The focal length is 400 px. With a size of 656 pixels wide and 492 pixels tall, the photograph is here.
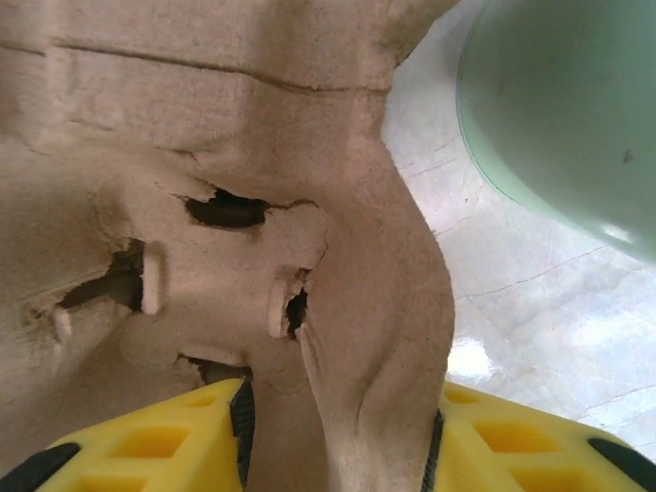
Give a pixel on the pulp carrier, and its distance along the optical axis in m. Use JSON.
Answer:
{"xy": [206, 205], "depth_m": 0.106}

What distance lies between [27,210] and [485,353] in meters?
0.18

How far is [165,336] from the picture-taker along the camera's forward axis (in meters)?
0.12

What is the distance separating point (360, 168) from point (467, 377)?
152 millimetres

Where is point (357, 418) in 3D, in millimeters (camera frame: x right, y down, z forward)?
(6, 31, 72)

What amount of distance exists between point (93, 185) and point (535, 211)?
156mm

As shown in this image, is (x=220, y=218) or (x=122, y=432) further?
(x=220, y=218)

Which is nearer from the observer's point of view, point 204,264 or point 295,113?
point 295,113

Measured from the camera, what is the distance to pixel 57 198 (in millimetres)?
88

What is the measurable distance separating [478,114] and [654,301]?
0.12 m

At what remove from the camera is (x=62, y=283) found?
0.09 meters

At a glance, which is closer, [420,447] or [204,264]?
[420,447]

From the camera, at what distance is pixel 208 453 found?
0.205ft

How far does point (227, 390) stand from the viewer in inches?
3.25

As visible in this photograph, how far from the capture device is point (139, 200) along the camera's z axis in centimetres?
10.0

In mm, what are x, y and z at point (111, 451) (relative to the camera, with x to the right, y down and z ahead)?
(-33, 32, 62)

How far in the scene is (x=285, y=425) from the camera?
112mm

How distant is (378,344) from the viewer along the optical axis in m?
0.07
